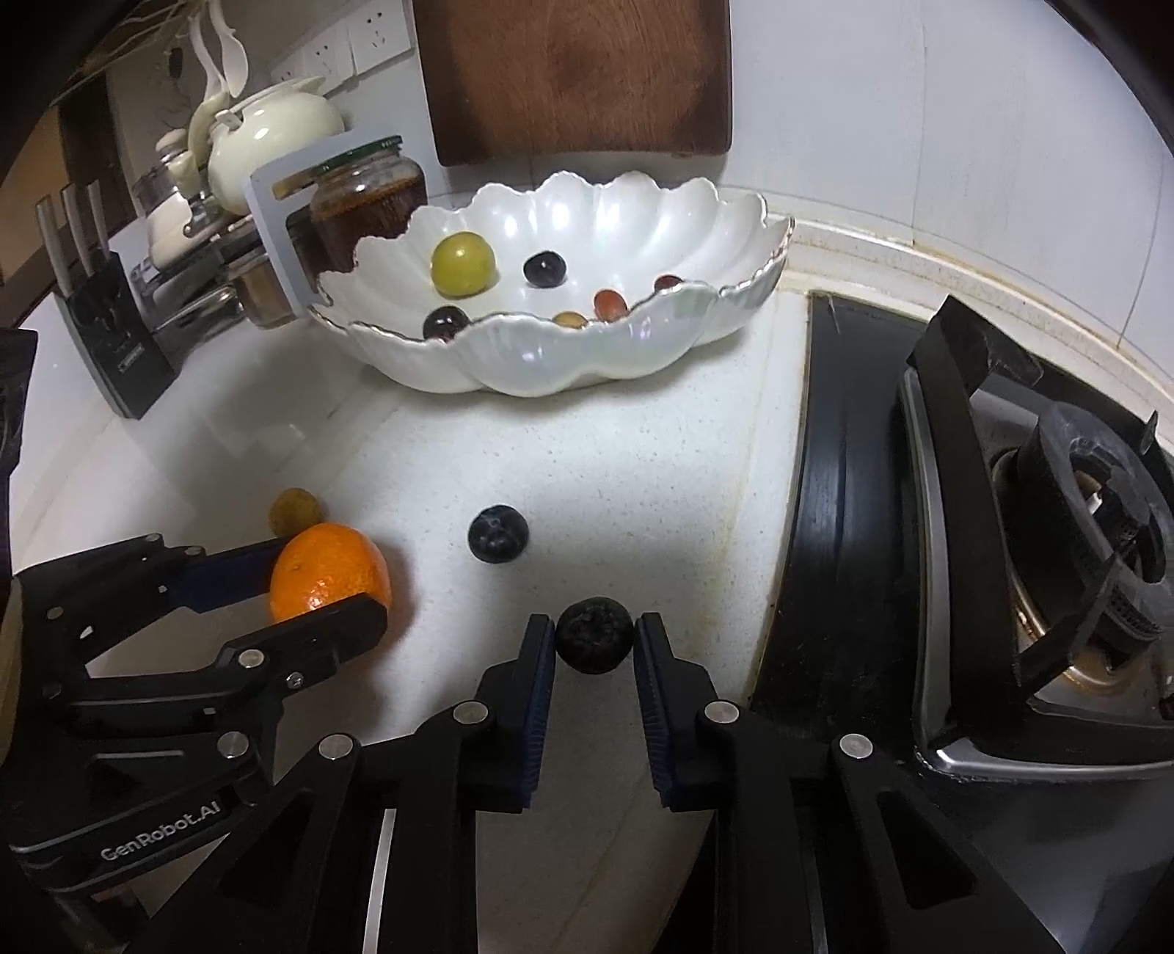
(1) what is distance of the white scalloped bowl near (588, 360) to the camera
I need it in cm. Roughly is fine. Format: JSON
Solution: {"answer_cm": 17}
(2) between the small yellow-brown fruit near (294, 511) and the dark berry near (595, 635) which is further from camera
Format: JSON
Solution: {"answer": "small yellow-brown fruit"}
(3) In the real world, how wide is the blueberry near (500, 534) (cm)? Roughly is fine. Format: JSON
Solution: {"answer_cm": 2}
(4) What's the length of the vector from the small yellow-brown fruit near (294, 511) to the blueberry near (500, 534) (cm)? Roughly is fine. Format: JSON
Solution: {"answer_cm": 10}
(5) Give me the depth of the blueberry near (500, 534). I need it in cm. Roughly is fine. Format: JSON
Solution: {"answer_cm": 16}
